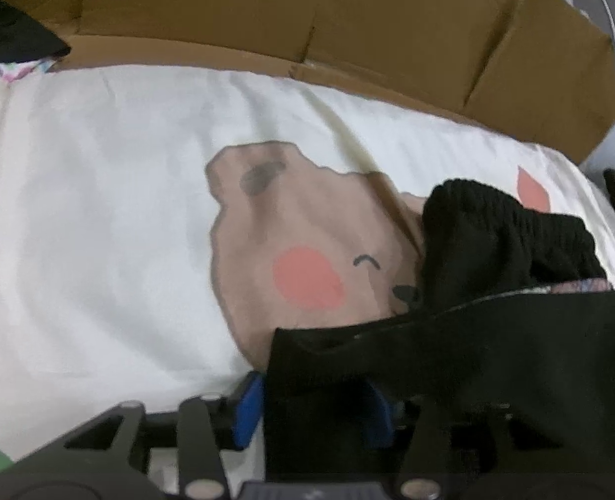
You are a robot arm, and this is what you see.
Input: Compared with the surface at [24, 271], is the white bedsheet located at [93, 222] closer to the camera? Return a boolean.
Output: False
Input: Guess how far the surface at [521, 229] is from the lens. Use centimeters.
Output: Somewhere near 19.7 cm.
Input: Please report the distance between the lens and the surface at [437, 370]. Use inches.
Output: Looks like 5.6 in.
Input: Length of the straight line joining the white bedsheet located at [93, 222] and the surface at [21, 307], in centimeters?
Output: 5.9 cm
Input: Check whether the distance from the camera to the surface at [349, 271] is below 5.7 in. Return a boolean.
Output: False
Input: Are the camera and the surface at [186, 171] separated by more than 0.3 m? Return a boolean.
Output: False
